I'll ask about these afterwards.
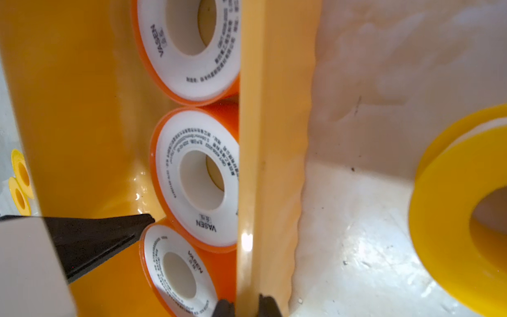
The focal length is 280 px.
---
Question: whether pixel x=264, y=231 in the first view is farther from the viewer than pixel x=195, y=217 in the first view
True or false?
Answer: false

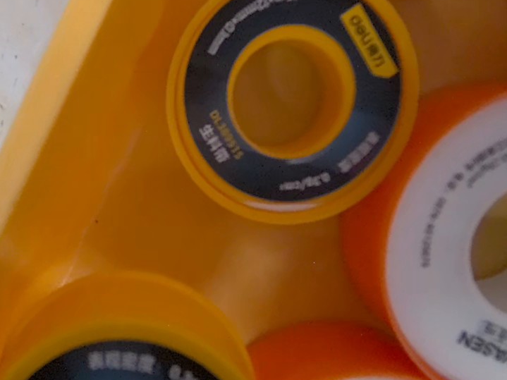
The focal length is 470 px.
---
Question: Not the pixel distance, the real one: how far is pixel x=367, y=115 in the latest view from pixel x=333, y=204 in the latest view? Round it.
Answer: about 2 cm

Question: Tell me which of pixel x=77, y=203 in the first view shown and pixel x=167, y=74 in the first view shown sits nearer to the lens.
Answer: pixel x=167, y=74 in the first view shown

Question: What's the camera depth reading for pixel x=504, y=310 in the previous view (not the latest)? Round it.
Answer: about 8 cm

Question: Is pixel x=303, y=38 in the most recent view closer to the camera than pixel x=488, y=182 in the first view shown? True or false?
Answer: false

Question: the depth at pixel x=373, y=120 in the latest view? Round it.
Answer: about 12 cm

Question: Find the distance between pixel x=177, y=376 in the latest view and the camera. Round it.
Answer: about 8 cm

